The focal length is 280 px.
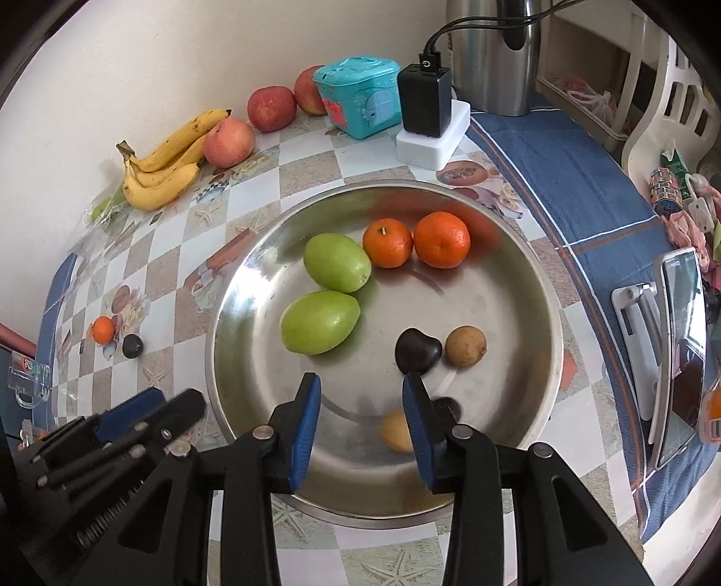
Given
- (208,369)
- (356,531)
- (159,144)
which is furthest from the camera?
(159,144)

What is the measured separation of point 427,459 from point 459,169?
10.00 inches

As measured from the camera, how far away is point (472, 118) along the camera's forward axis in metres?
0.262

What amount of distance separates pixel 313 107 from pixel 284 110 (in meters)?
0.040

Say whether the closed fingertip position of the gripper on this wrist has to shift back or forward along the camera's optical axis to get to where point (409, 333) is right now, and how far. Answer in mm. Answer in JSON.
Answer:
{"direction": "forward", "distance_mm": 33}

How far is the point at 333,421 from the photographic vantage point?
0.561ft

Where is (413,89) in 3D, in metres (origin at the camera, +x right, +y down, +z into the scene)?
(0.045, -0.183, 0.172)

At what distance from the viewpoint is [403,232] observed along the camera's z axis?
18.3 cm

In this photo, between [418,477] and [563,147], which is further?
[563,147]

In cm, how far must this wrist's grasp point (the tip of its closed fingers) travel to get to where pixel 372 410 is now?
5.0

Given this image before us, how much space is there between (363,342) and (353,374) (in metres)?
0.023

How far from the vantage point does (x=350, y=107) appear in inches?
9.21

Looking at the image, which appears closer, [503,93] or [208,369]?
[208,369]

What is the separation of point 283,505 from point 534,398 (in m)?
0.177

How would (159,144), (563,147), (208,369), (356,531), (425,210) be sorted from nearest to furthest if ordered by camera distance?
1. (356,531)
2. (208,369)
3. (425,210)
4. (563,147)
5. (159,144)

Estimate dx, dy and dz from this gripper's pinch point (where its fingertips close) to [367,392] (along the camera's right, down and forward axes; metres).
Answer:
(0.005, 0.017, 0.046)

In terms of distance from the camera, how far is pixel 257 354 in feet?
0.640

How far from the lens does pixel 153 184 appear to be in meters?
0.316

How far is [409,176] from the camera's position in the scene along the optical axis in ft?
0.784

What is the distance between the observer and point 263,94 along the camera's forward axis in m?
0.281

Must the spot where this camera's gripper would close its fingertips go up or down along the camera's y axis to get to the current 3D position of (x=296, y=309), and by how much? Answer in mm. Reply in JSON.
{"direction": "up", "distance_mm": 37}

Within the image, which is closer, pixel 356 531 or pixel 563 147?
pixel 356 531

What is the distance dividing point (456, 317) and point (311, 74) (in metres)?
0.361

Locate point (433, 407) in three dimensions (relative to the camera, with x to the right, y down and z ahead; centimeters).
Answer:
(2.7, 3.5, 9.4)

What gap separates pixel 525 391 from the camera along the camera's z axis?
0.451 feet

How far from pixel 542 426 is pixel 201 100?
0.577 metres

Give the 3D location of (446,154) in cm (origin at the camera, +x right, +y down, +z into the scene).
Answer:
(8.3, -14.9, 22.6)
